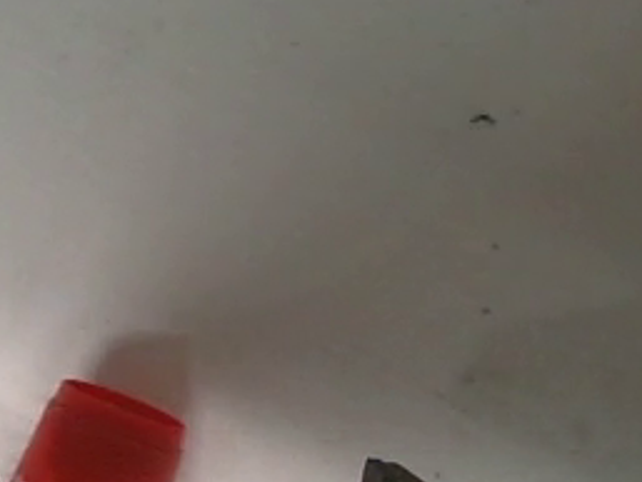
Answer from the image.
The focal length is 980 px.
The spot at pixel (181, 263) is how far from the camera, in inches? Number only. 6.9
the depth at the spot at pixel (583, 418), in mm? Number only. 176
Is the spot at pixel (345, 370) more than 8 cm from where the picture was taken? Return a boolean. True
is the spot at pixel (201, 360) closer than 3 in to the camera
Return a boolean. False
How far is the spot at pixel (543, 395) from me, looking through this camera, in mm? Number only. 176
